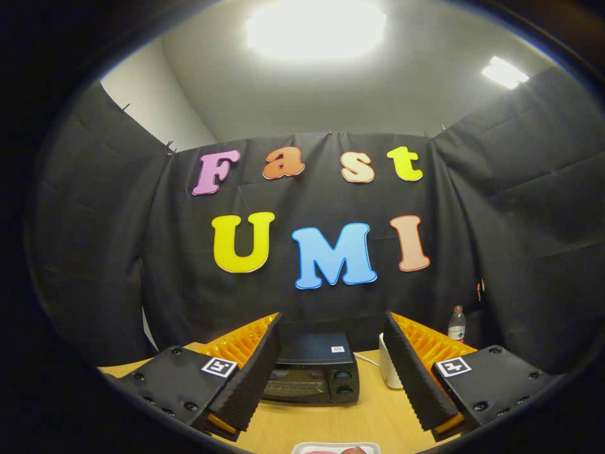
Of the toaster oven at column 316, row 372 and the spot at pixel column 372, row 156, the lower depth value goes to the toaster oven at column 316, row 372.
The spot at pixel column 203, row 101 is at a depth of 159.6 cm.
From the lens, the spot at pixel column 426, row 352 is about 7.1 cm away.
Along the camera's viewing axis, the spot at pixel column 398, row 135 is 107.5 cm out.
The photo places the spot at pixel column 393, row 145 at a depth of 104.6 cm.
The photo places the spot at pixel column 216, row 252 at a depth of 91.1 cm.
